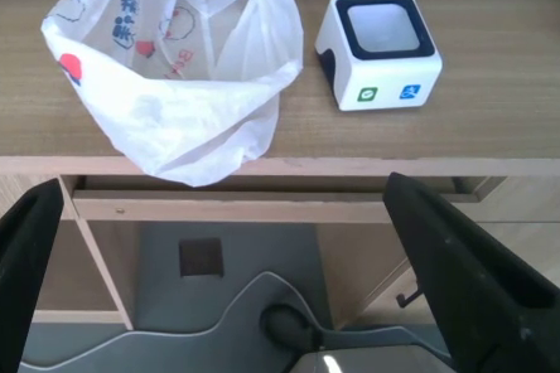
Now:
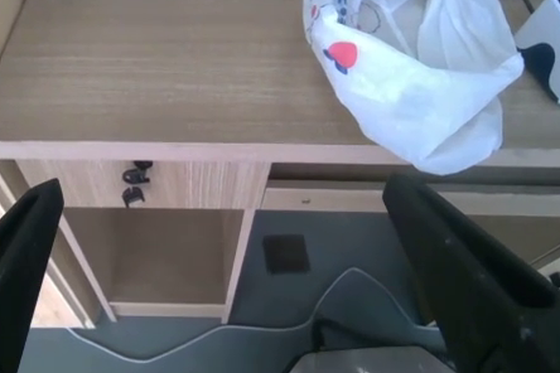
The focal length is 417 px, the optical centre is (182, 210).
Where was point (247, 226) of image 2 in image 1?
[89, 236]
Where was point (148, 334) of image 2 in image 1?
[52, 340]
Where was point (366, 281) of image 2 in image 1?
[278, 285]
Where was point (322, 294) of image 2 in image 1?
[232, 298]
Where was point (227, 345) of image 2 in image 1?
[130, 351]
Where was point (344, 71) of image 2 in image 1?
[78, 82]
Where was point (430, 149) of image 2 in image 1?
[164, 160]
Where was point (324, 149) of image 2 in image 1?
[90, 160]
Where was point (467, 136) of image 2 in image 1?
[218, 146]
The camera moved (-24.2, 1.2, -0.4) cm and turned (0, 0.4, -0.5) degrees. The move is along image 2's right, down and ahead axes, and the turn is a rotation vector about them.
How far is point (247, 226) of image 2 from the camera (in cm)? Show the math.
Same point in image 1: (89, 236)
Lens distortion: small
With the camera's turn undone = (89, 236) rotated by (0, -0.4, 0.5) degrees = (86, 235)
Parallax in x = 86 - 247 = -161 px
Pixels from centre = 86 - 182 = -96 px
Depth = (focal length * move right - pixels from centre * move ahead) / parallax = (417 * (-24.2) - (-96) * (-0.4)) / (-161) = (-10091.4 - 38.4) / (-161) = -10129.8 / (-161) = 62.9 cm
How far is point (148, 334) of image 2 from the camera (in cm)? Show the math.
Same point in image 1: (52, 340)
Lens distortion: small
With the camera's turn undone = (52, 340) rotated by (0, -0.4, 0.5) degrees = (48, 339)
Parallax in x = 48 - 148 = -100 px
Pixels from centre = 48 - 182 = -134 px
Depth = (focal length * move right - pixels from centre * move ahead) / parallax = (417 * (-24.2) - (-134) * (-0.4)) / (-100) = (-10091.4 - 53.6) / (-100) = -10145 / (-100) = 101.5 cm
